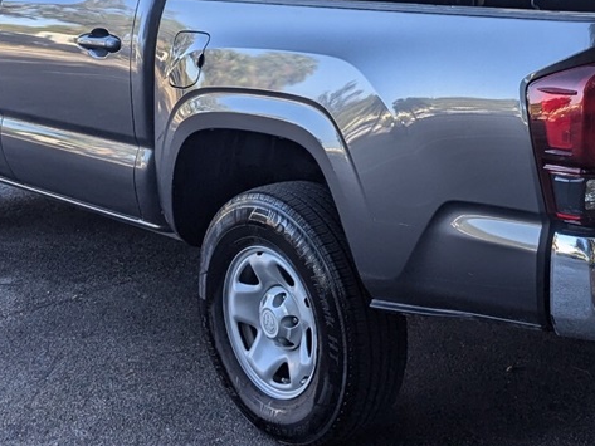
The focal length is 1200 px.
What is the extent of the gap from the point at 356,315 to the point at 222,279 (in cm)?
67

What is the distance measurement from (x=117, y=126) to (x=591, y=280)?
6.94ft

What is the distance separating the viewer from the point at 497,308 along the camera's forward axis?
335 centimetres

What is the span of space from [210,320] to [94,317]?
116 cm

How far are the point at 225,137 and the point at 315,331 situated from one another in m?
0.81

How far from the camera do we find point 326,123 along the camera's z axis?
3662mm

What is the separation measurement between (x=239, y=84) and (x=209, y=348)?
96 centimetres

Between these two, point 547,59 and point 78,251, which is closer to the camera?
point 547,59

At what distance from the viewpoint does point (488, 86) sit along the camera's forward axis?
10.4 ft

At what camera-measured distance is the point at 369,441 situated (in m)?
4.05

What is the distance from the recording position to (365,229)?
3587mm

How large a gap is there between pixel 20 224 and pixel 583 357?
10.9 ft

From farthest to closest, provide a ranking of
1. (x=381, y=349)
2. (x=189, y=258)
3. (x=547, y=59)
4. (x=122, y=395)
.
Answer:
(x=189, y=258)
(x=122, y=395)
(x=381, y=349)
(x=547, y=59)

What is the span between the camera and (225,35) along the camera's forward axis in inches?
157

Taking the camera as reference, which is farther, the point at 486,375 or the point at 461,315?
the point at 486,375

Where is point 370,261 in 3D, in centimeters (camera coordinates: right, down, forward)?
(22, 12, 360)

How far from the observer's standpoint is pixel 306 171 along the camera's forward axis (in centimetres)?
411

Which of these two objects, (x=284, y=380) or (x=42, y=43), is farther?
(x=42, y=43)

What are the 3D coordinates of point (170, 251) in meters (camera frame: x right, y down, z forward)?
(-0.63, 0.14, 6.08)

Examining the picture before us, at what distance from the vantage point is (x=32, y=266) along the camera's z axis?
594 cm

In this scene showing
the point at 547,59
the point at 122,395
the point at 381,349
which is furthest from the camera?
the point at 122,395

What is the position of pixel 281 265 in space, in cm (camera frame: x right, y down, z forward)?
(-5, 14, 397)

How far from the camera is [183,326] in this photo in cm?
514
